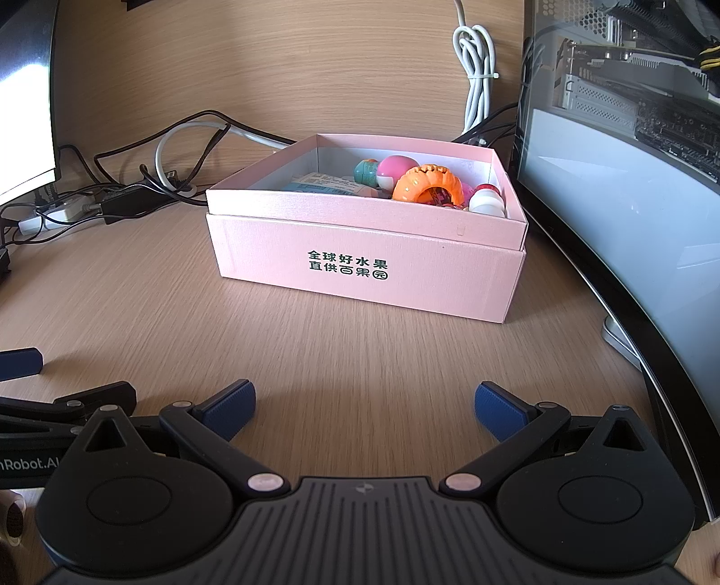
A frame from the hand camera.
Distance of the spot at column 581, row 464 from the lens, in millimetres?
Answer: approximately 54 mm
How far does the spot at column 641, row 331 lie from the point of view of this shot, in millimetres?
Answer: approximately 143 mm
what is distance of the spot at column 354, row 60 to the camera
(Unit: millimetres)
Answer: approximately 301 mm
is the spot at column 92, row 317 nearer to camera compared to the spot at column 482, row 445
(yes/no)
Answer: no
